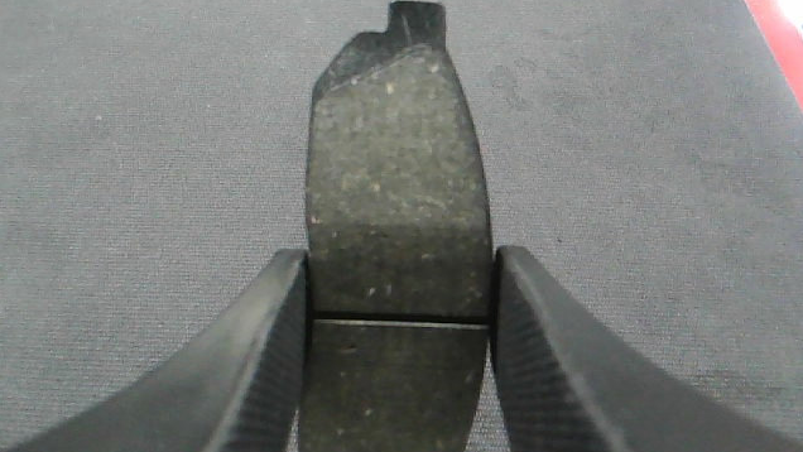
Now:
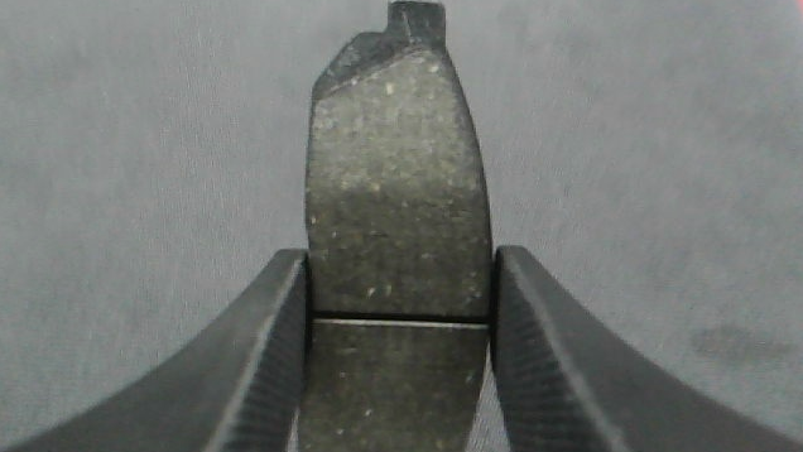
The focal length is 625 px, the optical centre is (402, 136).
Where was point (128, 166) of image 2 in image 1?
[138, 227]
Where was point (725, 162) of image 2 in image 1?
[709, 210]
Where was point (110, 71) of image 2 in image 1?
[123, 138]
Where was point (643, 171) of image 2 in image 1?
[630, 220]
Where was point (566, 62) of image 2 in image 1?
[553, 118]
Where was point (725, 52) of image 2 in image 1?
[705, 105]
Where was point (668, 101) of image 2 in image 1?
[652, 153]
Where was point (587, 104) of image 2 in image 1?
[575, 157]
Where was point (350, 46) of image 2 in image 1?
moved
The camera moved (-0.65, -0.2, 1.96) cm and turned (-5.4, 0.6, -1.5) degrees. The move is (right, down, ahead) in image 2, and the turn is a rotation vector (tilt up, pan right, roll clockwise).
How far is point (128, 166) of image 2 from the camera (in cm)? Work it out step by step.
In image 1: (138, 227)
Lens distortion: small
Without the rotation = (138, 227) rotated by (5.4, -0.6, 1.5) degrees = (131, 161)
Parallax in y = 161 − 166 = -5 px, too small to triangulate
Depth ≈ 35.4 cm
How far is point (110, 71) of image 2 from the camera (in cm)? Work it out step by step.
In image 1: (123, 138)
Lens distortion: small
Without the rotation = (123, 138) rotated by (5.4, -0.6, 1.5) degrees = (115, 71)
Parallax in x = 115 − 110 = 5 px, too small to triangulate
Depth ≈ 39.5 cm
